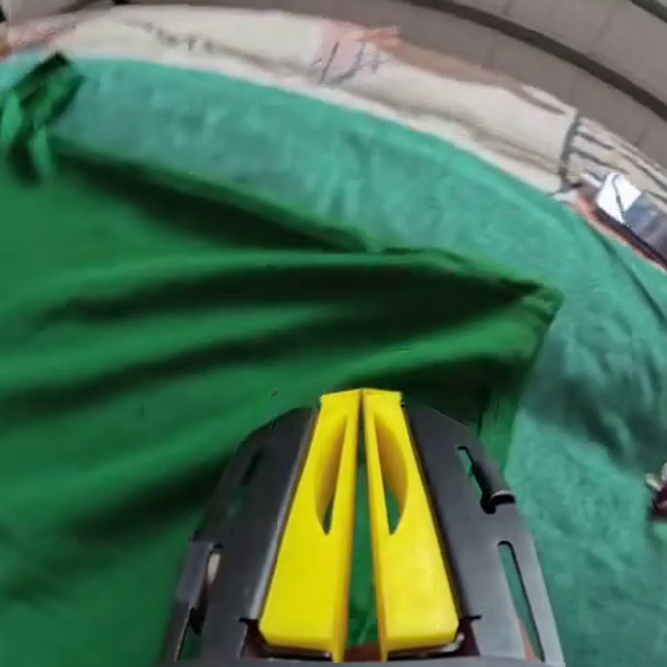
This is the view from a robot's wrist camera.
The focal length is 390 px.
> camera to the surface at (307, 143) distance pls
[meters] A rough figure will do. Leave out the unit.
0.33
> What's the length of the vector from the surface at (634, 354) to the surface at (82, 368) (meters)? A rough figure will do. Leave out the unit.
0.40
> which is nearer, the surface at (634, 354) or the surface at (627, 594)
surface at (627, 594)
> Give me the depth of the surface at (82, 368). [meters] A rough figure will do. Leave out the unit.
0.23
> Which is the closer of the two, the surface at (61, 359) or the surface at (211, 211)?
surface at (61, 359)
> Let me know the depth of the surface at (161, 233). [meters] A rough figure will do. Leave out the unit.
0.29
